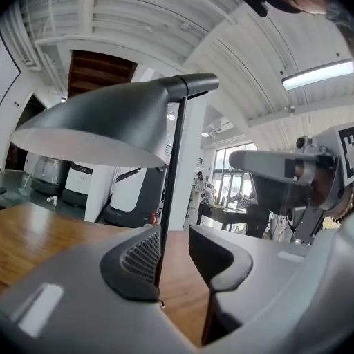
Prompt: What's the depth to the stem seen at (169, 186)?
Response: 13.8 cm.

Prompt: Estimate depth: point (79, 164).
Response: It's roughly 129.8 cm from the lens.

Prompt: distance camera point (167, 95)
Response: Roughly 11.0 cm from the viewpoint.

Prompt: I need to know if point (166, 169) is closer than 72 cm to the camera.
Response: No.

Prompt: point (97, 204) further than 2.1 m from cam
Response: No.

